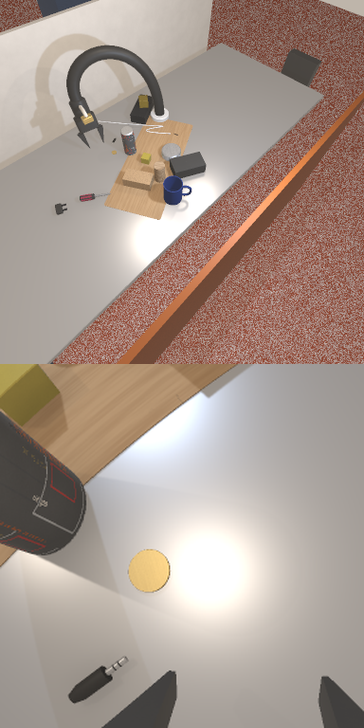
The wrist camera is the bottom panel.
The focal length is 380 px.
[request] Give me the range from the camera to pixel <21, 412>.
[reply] The z-distance from the camera to pixel <21, 412> is 228 millimetres.
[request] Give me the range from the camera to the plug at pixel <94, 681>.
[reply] The z-distance from the camera to the plug at pixel <94, 681> is 186 millimetres.
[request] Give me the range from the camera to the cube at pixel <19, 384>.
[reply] The z-distance from the camera to the cube at pixel <19, 384> is 209 millimetres.
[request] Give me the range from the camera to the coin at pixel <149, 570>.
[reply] The z-distance from the camera to the coin at pixel <149, 570> is 199 millimetres.
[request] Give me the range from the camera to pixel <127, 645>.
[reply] The z-distance from the camera to pixel <127, 645> is 196 millimetres.
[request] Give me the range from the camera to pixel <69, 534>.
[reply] The z-distance from the camera to pixel <69, 534> is 202 millimetres.
